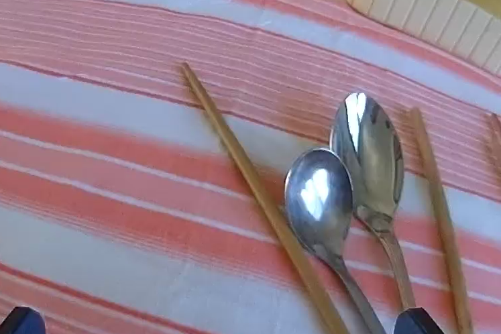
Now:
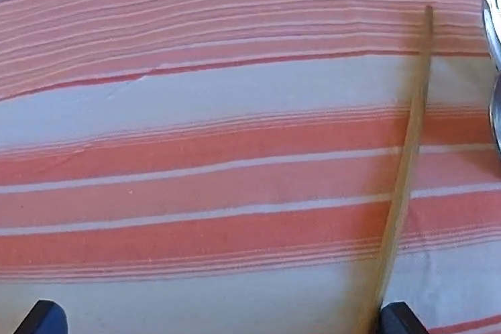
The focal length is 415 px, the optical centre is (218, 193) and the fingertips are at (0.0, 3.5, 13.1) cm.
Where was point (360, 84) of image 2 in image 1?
[207, 132]
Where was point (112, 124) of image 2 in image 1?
[27, 100]
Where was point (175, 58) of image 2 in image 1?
[91, 72]
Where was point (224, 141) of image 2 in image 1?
[88, 136]
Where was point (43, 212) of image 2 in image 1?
out of view
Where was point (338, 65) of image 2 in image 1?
[199, 115]
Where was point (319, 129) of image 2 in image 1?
[158, 152]
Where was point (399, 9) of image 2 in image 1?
[282, 91]
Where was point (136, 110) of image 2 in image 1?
[46, 96]
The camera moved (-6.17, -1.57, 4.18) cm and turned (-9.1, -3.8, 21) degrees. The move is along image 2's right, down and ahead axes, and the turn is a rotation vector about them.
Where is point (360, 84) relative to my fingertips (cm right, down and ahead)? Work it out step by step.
Match in image 1: (207, 132)
Lens distortion: large, but it has little effect on this depth
Corrected for the turn = (207, 132) rotated by (9.1, 3.8, -21) degrees = (200, 67)
Shift in x = 200 - 360 = -160 px
Pixels from centre = 200 - 218 = -18 px
Depth = (focal length * move right - pixels from centre * move ahead) / shift = (415 * (-6.17) - (-18) * 4.18) / (-160) = (-2560.55 - (-75.24)) / (-160) = -2485.31 / (-160) = 15.5 cm
Right of the camera ~ 5.7 cm
Down from the camera ~ -4.4 cm
Offset = (right, down, depth) - fingertips = (5.7, -4.4, 15.5) - (0.0, 3.5, 13.1) = (5.7, -7.9, 2.4) cm
Would the fingertips close on that exact spot? no
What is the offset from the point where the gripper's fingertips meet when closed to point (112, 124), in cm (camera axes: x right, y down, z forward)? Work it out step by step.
Match in image 1: (27, 100)
Lens distortion: too large to triangulate
Estimated depth ~ 15.2 cm
Right of the camera = (x - centre x) * depth / focal length = (112 - 218) * 15.2 / 415 = -3.9 cm
Down from the camera = (y - centre y) * depth / focal length = (124 - 193) * 15.2 / 415 = -2.5 cm
Offset = (right, down, depth) - fingertips = (-3.9, -2.5, 15.2) - (0.0, 3.5, 13.1) = (-3.9, -6.0, 2.1) cm
Would the fingertips close on that exact spot? no
